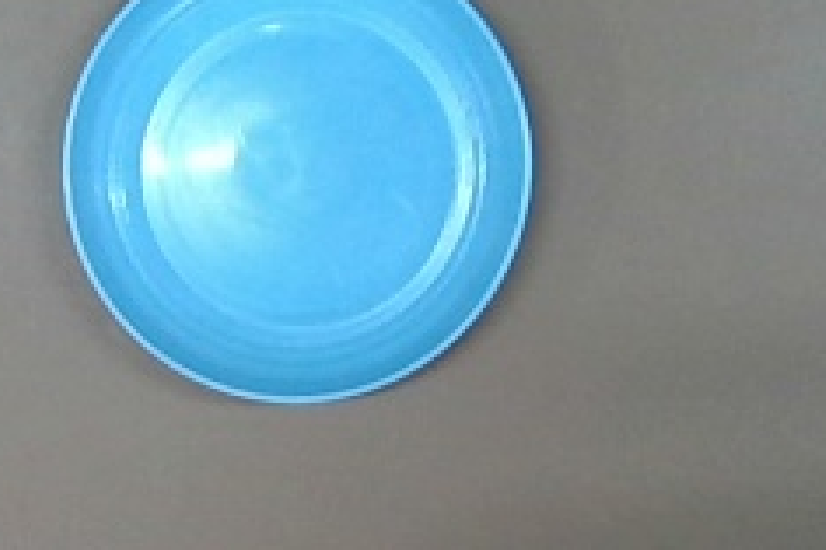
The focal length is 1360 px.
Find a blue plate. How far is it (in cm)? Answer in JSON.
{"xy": [302, 127], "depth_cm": 59.1}
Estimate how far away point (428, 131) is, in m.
0.587
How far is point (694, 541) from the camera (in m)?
0.608
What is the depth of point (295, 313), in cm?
60.3
